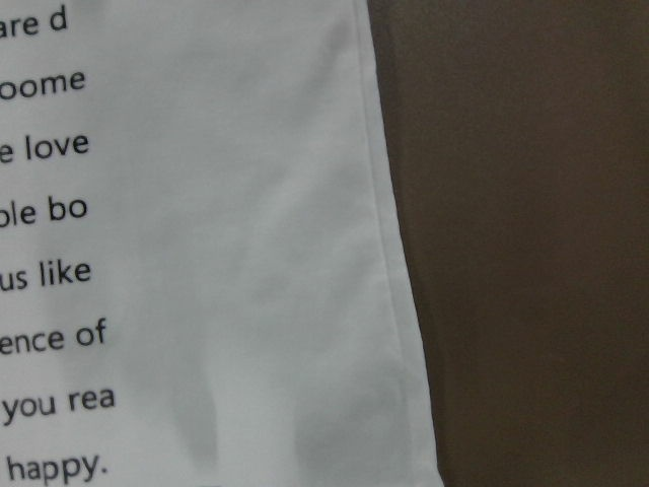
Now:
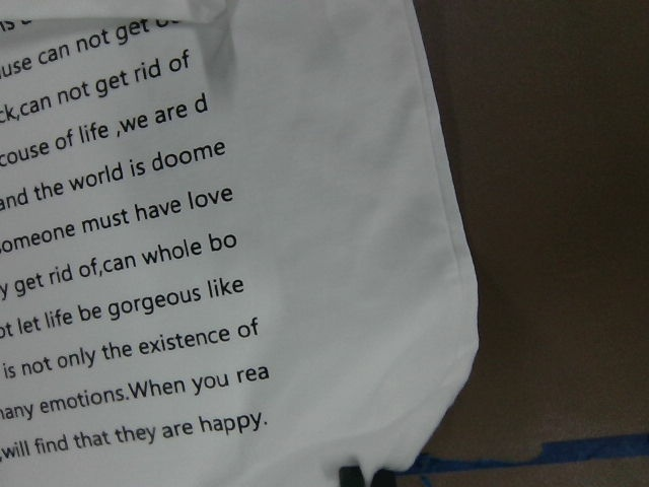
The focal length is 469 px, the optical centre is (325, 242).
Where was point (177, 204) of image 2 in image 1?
[9, 151]
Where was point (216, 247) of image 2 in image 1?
[57, 215]
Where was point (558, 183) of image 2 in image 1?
[516, 166]
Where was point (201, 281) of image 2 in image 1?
[30, 262]
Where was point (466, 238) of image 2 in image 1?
[398, 229]
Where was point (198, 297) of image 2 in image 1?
[23, 285]
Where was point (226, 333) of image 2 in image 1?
[59, 338]
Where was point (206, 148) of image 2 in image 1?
[59, 79]
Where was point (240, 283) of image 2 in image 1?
[87, 269]
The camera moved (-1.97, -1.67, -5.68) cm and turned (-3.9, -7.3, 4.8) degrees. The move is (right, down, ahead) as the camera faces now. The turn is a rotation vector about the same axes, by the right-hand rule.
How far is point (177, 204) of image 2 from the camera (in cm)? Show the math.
In image 1: (9, 151)
Lens distortion: small
With the camera's turn undone = (9, 151) rotated by (3.9, 7.3, -4.8) degrees = (79, 148)
Parallax in x = 79 - 177 = -98 px
Pixels from centre = 79 - 325 = -246 px
Depth = (focal length * move right - pixels from centre * move ahead) / parallax = (469 * (-1.97) - (-246) * (-5.68)) / (-98) = (-923.93 - 1397.28) / (-98) = -2321.21 / (-98) = 23.7 cm
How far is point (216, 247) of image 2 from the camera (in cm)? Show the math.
In image 1: (57, 215)
Lens distortion: small
With the camera's turn undone = (57, 215) rotated by (3.9, 7.3, -4.8) degrees = (128, 204)
Parallax in x = 128 - 216 = -88 px
Pixels from centre = 128 - 325 = -197 px
Depth = (focal length * move right - pixels from centre * move ahead) / parallax = (469 * (-1.97) - (-197) * (-5.68)) / (-88) = (-923.93 - 1118.96) / (-88) = -2042.89 / (-88) = 23.2 cm
